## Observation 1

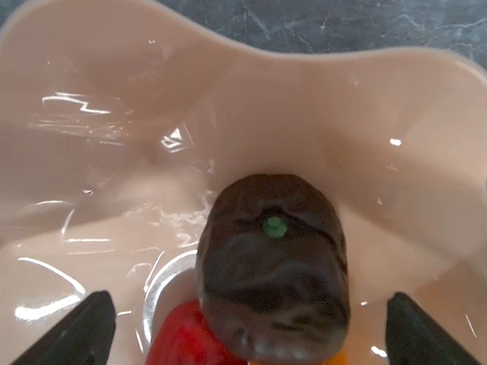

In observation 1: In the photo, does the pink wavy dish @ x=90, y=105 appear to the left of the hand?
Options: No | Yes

Yes

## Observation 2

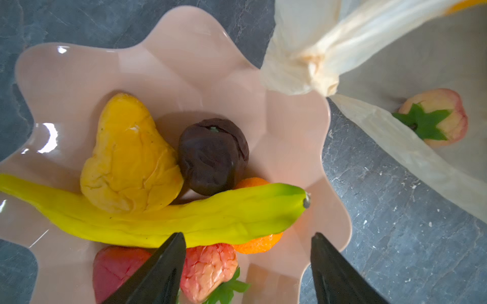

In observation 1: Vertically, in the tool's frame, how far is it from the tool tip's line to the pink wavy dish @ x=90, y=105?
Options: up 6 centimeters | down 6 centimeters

up 6 centimeters

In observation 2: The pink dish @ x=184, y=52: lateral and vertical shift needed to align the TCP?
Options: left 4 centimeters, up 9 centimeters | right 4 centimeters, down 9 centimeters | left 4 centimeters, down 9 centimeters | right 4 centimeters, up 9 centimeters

left 4 centimeters, up 9 centimeters

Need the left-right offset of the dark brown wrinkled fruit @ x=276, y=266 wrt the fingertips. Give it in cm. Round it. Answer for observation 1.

Right 1 centimeter

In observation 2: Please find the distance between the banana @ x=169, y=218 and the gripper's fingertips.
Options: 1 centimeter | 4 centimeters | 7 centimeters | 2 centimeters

7 centimeters

